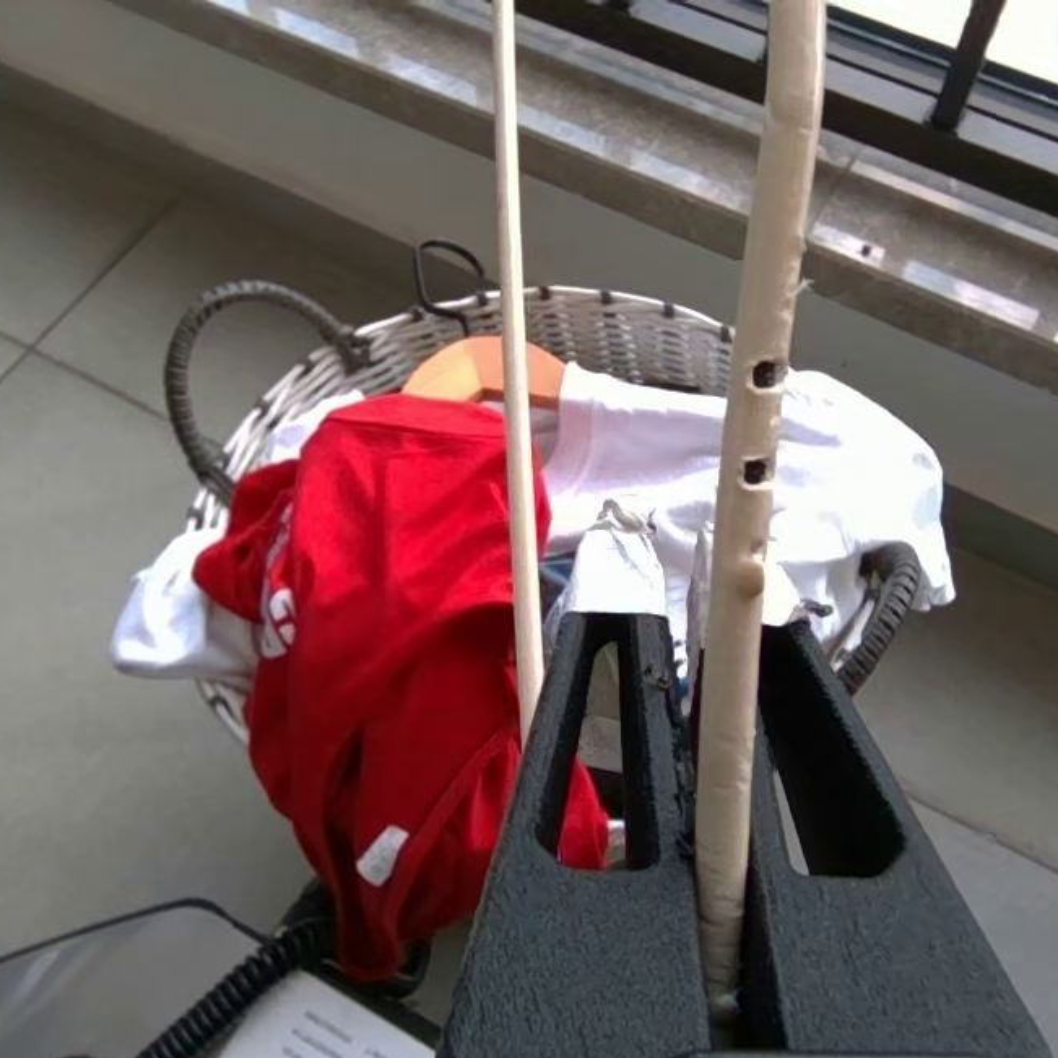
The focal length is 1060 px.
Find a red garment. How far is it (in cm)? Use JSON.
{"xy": [353, 563], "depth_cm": 47.3}
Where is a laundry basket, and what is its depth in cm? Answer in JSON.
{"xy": [649, 343], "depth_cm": 65.8}
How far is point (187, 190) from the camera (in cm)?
113.7
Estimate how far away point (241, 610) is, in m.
0.534
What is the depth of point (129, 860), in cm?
82.7
